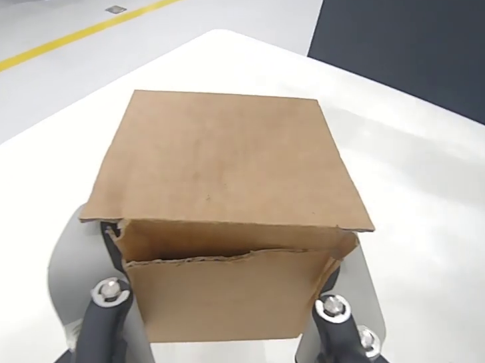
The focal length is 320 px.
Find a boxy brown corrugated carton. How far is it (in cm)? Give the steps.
Location: (235, 201)
Edge pixels: (80, 213), (372, 225)
Size in pixels = √((372 − 80)² + (225 − 213)²) = 292 px
True size ≈ 8.5 cm
Depth = focal length × true size ÷ size in pixels = 320 × 8.5 ÷ 292 = 9.3 cm
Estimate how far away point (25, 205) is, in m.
0.309
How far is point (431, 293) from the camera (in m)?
0.283
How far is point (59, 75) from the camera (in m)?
1.661
